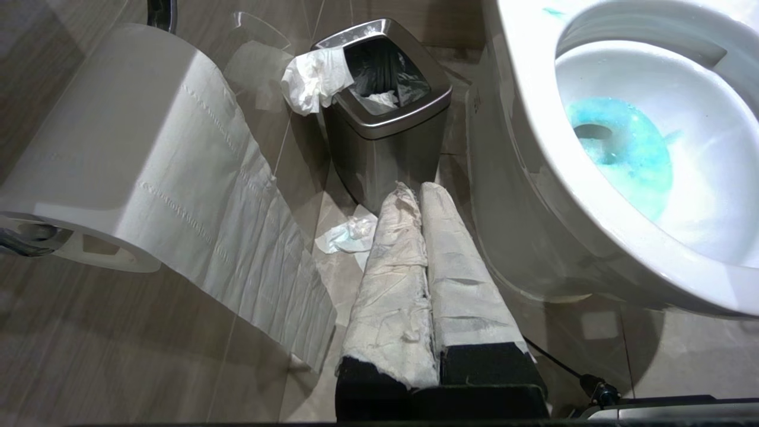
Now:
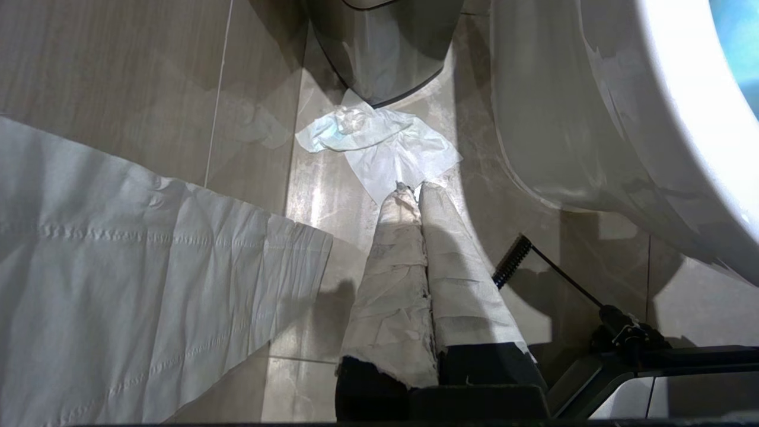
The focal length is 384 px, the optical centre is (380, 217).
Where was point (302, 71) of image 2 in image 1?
[323, 193]
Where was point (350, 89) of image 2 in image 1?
[360, 204]
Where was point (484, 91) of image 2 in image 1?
[466, 206]
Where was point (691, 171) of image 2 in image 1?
[572, 209]
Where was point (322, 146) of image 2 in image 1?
[336, 248]
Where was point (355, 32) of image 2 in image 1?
[366, 160]
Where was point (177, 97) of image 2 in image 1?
hidden
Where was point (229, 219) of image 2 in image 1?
[286, 229]
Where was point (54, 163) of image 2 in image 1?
[244, 149]
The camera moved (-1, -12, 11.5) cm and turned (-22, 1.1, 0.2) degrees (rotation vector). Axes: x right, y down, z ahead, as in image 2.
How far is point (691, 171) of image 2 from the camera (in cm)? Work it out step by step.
Match in image 1: (572, 209)
Lens distortion: small
With the camera's turn undone = (572, 209) rotated by (22, -1.1, -0.2) degrees = (579, 53)
Parallax in y = 53 - 171 = -118 px
Pixels from centre = 53 - 217 = -164 px
Depth = (focal length * move down - pixels from centre * move ahead) / parallax = (384 * (-12) - (-164) * 11.5) / (-118) = (-4608 - (-1886)) / (-118) = -2722 / (-118) = 23.1 cm
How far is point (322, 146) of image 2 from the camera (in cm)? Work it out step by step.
Match in image 1: (336, 248)
Lens distortion: small
With the camera's turn undone = (336, 248) rotated by (22, -1.1, -0.2) degrees = (326, 97)
Parallax in y = 97 - 146 = -49 px
Pixels from centre = 97 - 217 = -120 px
Depth = (focal length * move down - pixels from centre * move ahead) / parallax = (384 * (-12) - (-120) * 11.5) / (-49) = (-4608 - (-1380)) / (-49) = -3228 / (-49) = 65.9 cm
